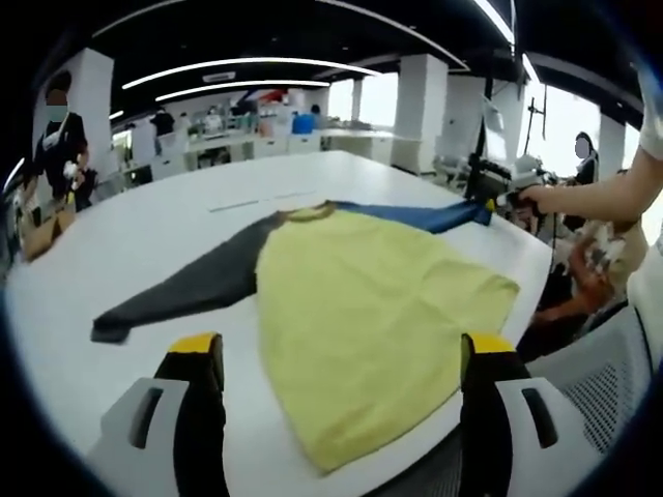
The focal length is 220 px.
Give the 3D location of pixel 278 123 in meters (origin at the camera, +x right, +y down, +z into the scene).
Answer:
(-0.698, -1.350, 2.118)

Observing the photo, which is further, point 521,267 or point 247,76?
point 247,76

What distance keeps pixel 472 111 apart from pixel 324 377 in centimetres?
497.3

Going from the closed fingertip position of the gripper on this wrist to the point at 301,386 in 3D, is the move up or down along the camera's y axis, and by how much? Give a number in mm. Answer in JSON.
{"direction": "down", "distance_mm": 80}

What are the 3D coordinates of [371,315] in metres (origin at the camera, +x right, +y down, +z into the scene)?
(0.036, 0.083, 0.248)

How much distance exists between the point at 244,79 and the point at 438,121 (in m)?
4.938

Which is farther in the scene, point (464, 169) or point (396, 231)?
point (464, 169)

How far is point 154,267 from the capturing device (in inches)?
10.89

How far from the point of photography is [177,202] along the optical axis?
518mm

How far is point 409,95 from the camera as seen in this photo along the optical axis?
3307 millimetres

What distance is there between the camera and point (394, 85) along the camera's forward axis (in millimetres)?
3950

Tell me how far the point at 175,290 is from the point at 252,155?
91.53 inches

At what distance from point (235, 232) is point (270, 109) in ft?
19.085

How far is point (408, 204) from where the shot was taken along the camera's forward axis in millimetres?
549

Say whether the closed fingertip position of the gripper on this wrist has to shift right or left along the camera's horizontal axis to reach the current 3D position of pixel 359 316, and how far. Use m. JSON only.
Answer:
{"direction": "right", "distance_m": 0.025}

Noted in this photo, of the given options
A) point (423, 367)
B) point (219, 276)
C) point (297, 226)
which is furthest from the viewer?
point (297, 226)

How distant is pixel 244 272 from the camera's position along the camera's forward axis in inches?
11.37

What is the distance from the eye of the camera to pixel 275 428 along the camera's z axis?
13.2 cm

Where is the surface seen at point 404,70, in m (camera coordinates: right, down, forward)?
(1.232, -3.359, 3.131)

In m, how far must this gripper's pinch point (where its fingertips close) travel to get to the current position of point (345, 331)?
0.112

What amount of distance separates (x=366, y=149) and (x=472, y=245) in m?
2.859

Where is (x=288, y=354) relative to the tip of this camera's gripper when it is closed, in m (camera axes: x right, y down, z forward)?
(-0.050, 0.060, 0.074)

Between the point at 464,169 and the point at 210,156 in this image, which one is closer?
the point at 464,169

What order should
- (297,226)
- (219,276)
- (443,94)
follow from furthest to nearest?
1. (443,94)
2. (297,226)
3. (219,276)

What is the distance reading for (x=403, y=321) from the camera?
24.0 centimetres

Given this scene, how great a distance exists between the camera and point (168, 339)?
0.183 m

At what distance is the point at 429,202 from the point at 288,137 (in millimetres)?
2116
